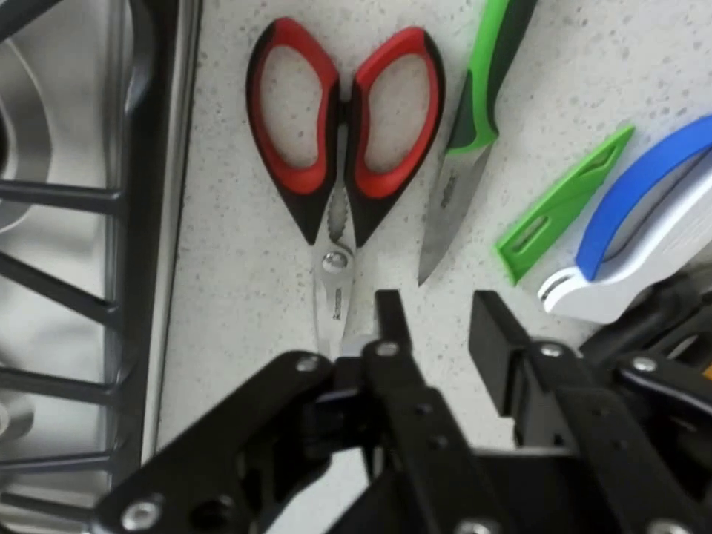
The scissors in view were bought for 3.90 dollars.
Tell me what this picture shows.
A black gripper reaches over a speckled counter holding red-and-black scissors, a green-handled knife and other utensils, beside a stove.
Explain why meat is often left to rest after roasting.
Resting helps the meat keep its juices when it is cut.
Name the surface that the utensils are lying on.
They are on a light, speckled countertop.
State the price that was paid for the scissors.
3.90 dollars
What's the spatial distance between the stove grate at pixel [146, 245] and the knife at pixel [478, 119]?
I get 0.169m.
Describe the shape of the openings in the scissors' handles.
Elongated ovals
